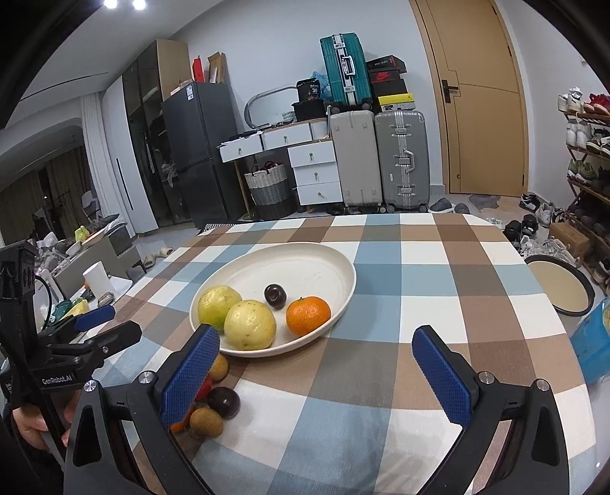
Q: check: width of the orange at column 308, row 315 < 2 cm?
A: nope
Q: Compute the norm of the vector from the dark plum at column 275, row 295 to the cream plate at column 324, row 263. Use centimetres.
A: 8.8
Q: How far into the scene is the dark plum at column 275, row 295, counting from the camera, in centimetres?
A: 24.5
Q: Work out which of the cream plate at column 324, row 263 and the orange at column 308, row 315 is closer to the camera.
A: orange
